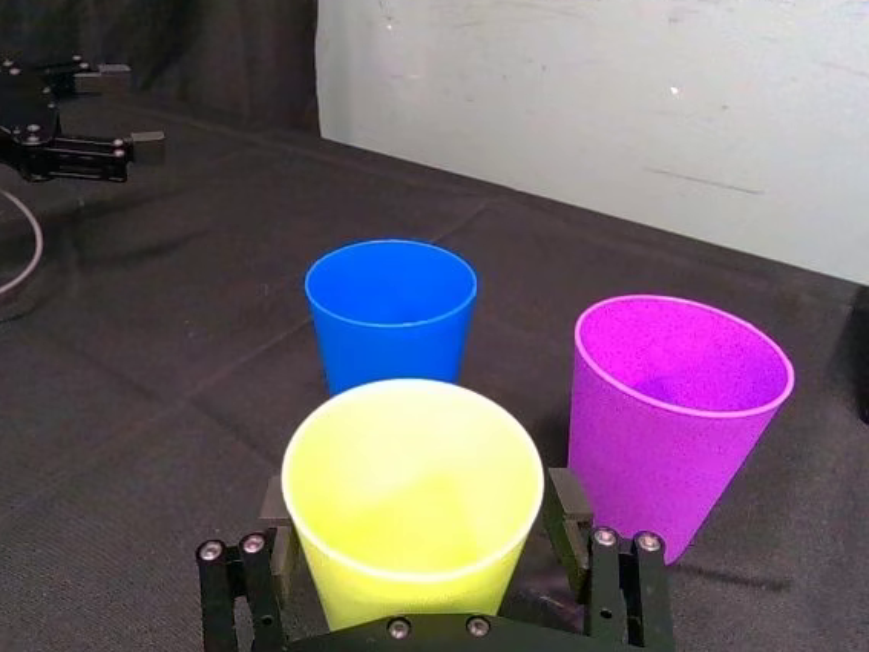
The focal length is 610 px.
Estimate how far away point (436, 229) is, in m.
0.448
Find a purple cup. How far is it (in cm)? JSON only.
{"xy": [679, 384], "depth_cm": 22.3}
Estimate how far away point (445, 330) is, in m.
0.207
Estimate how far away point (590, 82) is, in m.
0.690
